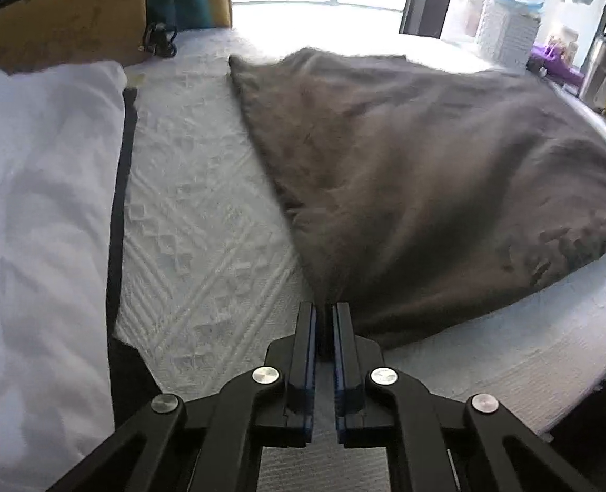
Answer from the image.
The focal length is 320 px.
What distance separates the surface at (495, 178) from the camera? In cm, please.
Close to 21.2 cm.
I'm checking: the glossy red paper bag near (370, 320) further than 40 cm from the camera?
I don't see any glossy red paper bag in this image.
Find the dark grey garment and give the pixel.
(431, 178)
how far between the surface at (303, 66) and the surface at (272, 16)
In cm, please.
Approximately 169.7 cm.
